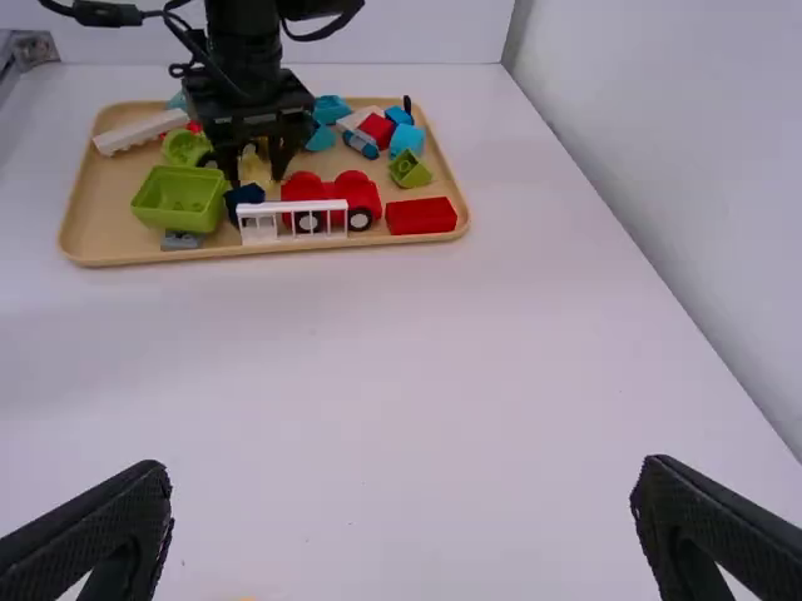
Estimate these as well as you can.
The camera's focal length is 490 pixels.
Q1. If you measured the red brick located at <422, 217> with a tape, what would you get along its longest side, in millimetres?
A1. I'd say 69 mm.

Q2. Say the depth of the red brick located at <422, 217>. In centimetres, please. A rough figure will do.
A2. The depth is 47 cm.

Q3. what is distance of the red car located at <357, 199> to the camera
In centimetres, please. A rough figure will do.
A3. Looks like 47 cm.

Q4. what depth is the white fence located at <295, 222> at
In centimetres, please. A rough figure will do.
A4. Close to 45 cm.

